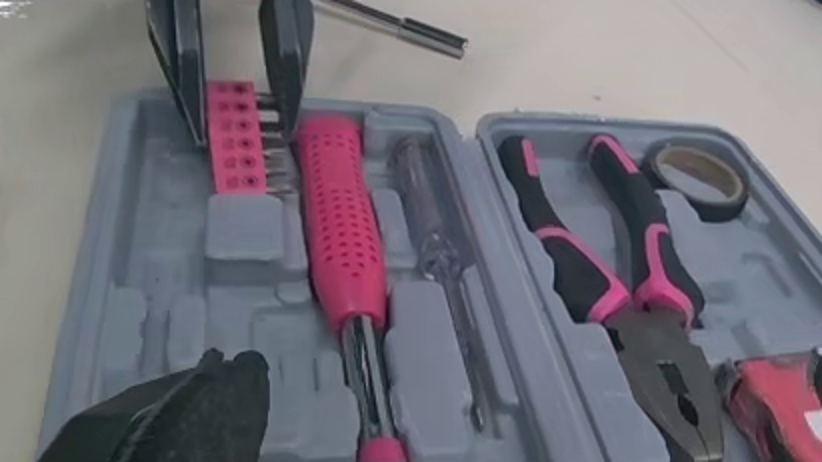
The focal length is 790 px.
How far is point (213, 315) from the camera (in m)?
0.214
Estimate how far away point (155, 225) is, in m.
0.240
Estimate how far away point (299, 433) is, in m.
0.188
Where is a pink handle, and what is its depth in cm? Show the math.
Location: (345, 249)
Endpoints: (307, 227), (374, 218)
Apparent size = sqrt((374 - 307)^2 + (227 - 218)^2) = 68 px
Actual size: about 2.1 cm
Depth = focal length * actual size / apparent size = 790 * 2.1 / 68 = 24.4 cm
